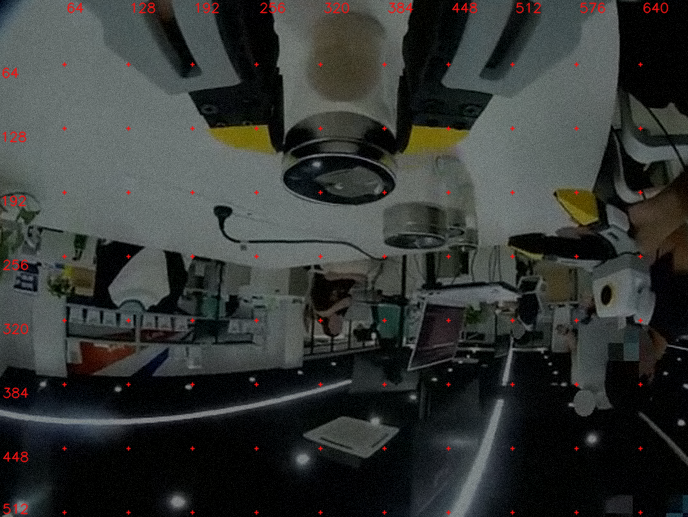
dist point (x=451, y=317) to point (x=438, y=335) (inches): 3.9
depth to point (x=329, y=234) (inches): 25.8
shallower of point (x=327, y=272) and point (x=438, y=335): point (x=438, y=335)
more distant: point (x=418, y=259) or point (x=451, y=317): point (x=418, y=259)
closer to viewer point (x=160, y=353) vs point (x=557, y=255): point (x=557, y=255)
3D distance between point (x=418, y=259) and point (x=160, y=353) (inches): 196.6
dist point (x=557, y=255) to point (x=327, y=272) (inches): 88.7
